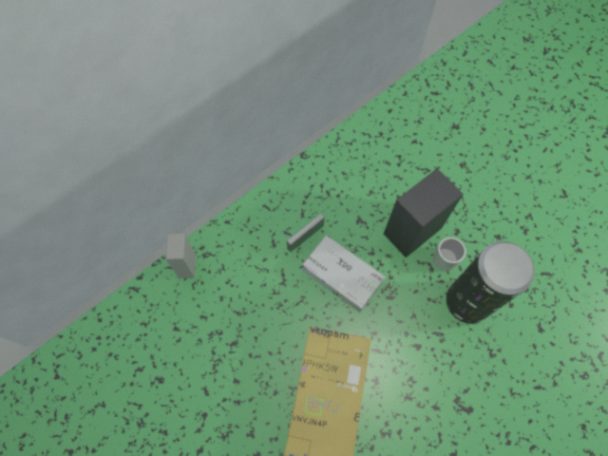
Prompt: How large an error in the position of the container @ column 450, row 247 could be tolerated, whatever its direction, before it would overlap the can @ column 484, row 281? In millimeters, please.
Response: 14

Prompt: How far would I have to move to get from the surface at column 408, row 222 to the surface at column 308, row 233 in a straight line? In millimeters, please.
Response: 124

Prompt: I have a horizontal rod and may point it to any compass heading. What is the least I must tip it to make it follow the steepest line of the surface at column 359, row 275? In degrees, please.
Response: 0

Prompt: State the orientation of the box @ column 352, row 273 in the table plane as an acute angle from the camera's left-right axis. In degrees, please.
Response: 37

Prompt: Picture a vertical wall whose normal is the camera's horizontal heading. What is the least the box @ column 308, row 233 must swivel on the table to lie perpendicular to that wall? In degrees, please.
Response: 48

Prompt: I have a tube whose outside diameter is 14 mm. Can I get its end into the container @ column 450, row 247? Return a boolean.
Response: True

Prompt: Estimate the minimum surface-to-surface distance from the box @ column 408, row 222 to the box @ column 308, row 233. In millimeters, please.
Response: 73

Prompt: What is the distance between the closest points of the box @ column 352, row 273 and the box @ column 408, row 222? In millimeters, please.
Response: 41

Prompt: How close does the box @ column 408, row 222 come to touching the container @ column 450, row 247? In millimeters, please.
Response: 15

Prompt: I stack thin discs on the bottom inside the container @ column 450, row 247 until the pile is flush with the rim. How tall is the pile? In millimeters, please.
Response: 32

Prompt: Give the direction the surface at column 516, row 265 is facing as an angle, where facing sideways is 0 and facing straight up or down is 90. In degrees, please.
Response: 90

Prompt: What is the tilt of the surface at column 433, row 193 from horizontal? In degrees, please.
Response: 0

